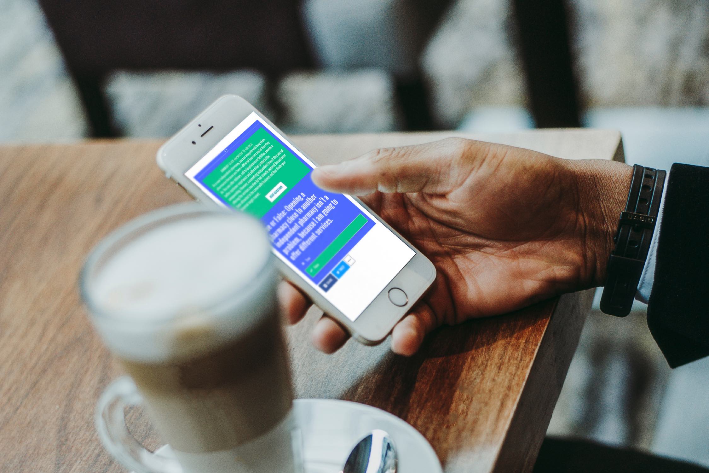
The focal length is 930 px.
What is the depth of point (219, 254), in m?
0.308
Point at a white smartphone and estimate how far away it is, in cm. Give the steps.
Position in the image: (300, 218)
Edge pixels: (189, 123), (406, 310)
Size in pixels = sqrt((406 - 189)^2 + (310 - 123)^2) = 286 px
True size: about 12.8 cm
Depth = focal length * true size / size in pixels = 930 * 12.8 / 286 = 41.6 cm
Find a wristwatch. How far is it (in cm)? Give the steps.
Position in the image: (631, 241)
Edge pixels: (612, 315), (650, 167)
Size in pixels = sqrt((650 - 612)^2 + (315 - 167)^2) = 153 px
True size: about 7.1 cm
Depth = focal length * true size / size in pixels = 930 * 7.1 / 153 = 43.2 cm
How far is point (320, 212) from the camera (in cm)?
42.2
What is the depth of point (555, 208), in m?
0.436
